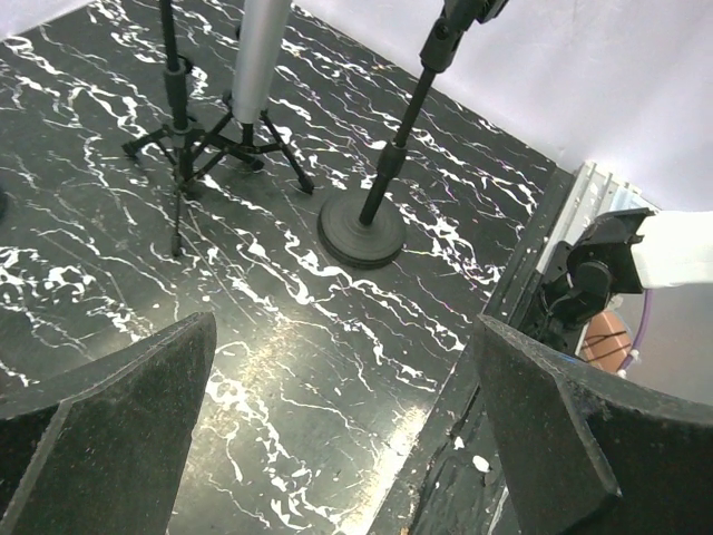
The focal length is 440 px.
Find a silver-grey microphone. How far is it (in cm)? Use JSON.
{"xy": [263, 22], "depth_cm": 33.1}
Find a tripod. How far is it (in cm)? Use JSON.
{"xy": [189, 138], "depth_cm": 43.5}
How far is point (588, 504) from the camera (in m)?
0.079
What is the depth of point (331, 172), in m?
0.574
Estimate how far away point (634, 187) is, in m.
0.689
